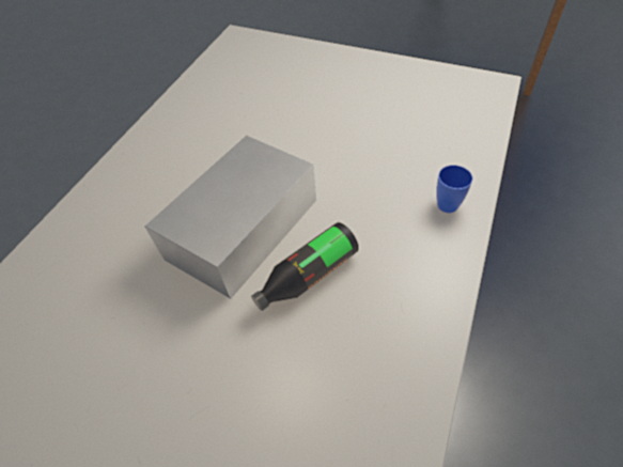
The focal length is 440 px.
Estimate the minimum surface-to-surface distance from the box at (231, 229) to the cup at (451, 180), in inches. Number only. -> 9
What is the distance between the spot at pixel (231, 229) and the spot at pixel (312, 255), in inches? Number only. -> 5
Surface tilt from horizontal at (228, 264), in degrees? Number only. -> 89
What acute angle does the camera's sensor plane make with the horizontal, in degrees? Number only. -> 39
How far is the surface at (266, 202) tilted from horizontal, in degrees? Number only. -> 1
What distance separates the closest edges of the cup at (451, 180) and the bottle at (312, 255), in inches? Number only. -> 7
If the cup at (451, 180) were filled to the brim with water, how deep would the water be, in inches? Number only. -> 3
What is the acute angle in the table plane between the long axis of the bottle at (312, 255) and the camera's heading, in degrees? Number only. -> 55
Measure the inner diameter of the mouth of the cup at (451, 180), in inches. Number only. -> 2
